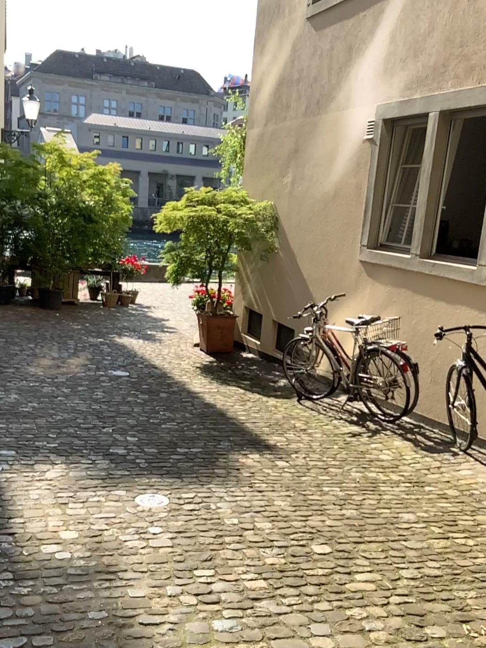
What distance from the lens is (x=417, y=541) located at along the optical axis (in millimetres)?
3688

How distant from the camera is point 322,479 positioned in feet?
15.0

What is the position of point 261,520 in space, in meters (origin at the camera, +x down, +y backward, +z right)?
(1.05, -3.81, 0.10)

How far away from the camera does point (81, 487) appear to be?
4.09 metres

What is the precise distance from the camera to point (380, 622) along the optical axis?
9.27 feet

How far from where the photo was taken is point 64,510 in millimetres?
3701

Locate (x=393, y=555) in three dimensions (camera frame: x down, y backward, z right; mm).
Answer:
(1123, -3494, 732)

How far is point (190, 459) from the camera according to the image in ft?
16.0

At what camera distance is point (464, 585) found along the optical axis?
10.6 feet

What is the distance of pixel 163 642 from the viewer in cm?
254

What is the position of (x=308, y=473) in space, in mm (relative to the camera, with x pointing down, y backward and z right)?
(975, -4689, 429)

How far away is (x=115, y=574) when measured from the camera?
3021 mm
